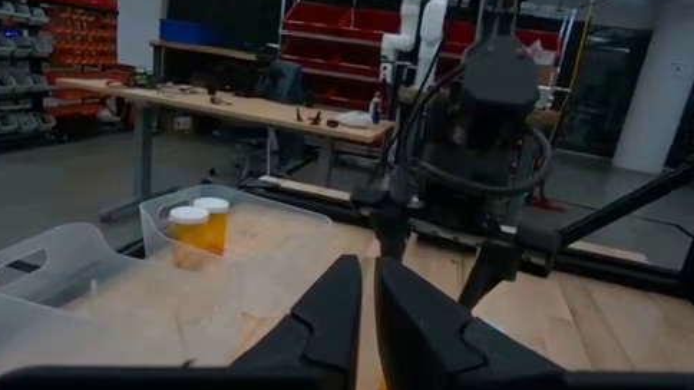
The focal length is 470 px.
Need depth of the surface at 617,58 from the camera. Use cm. 476 centimetres.
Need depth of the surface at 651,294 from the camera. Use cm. 71 centimetres.
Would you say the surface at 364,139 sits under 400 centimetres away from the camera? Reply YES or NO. YES.
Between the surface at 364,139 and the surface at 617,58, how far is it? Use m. 3.83 metres.
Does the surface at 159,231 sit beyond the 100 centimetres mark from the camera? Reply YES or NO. NO.
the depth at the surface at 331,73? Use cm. 369 centimetres.
